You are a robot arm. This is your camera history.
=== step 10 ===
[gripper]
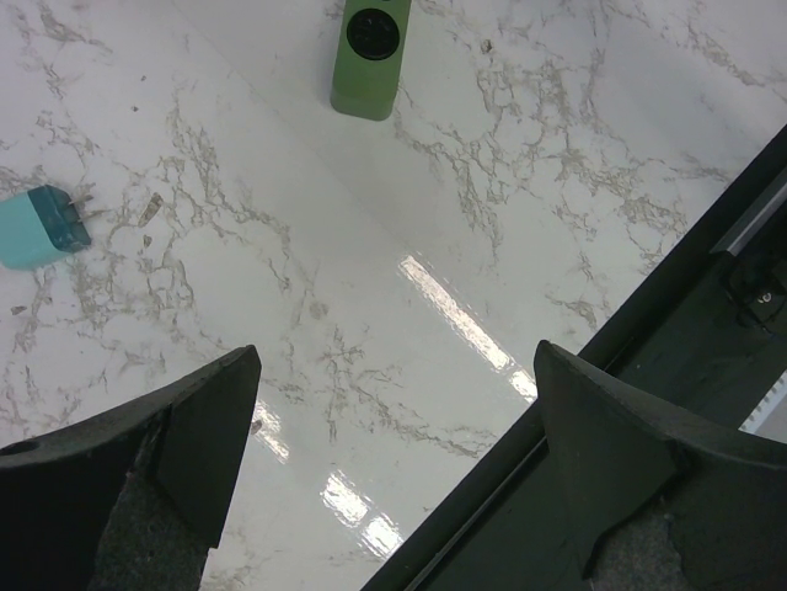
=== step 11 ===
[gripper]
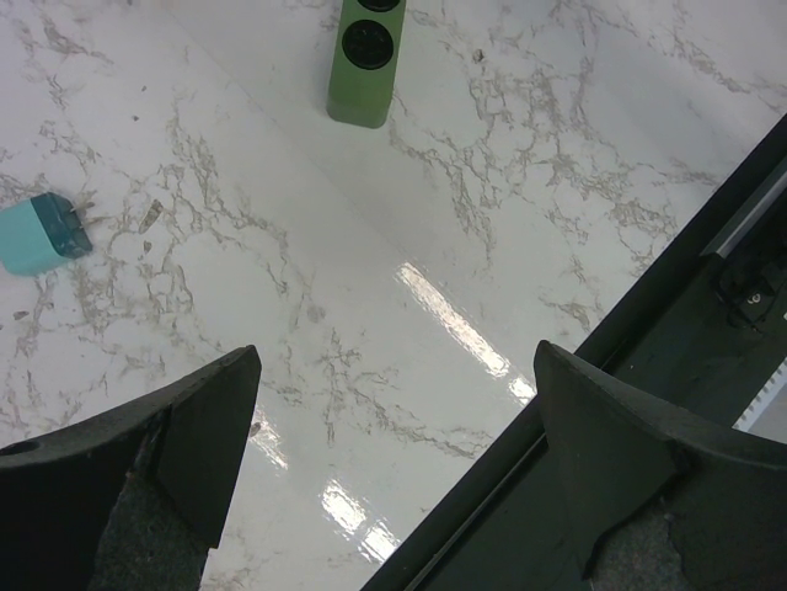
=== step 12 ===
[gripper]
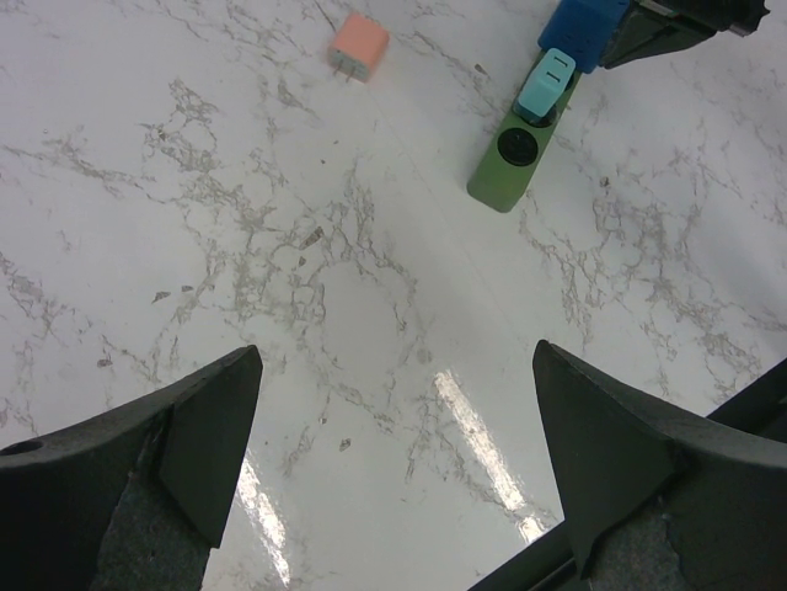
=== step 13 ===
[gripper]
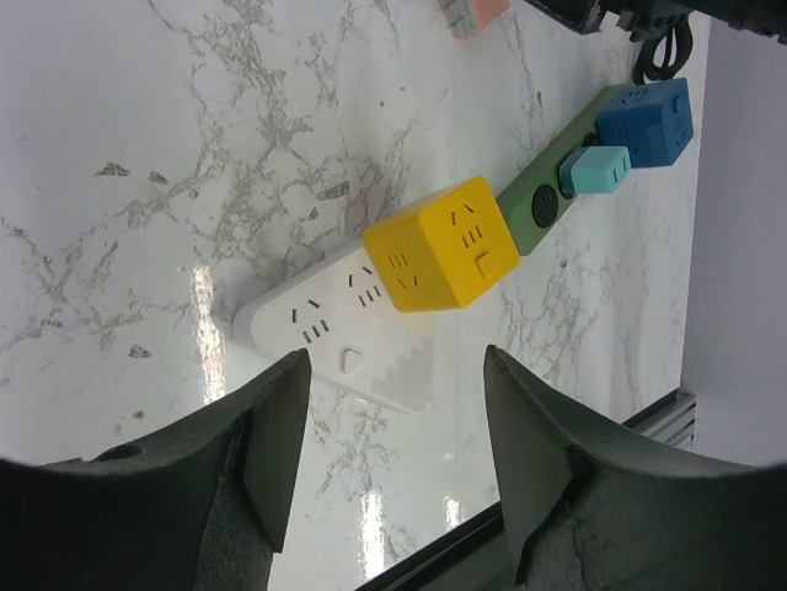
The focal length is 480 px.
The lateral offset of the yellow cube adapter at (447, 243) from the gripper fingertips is 27 mm right.
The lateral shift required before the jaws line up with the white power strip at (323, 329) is 43 mm left.
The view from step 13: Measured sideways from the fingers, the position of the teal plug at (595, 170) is 161 mm right.
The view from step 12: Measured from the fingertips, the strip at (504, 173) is 305 mm away.
